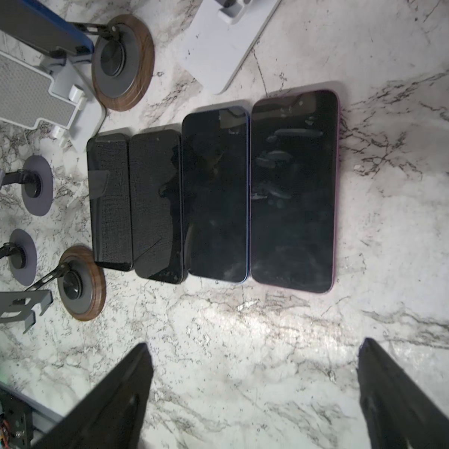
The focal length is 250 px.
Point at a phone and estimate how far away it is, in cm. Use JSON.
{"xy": [295, 122], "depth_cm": 19.5}
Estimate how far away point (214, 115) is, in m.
0.225
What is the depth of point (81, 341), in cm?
34.4
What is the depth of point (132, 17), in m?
0.267
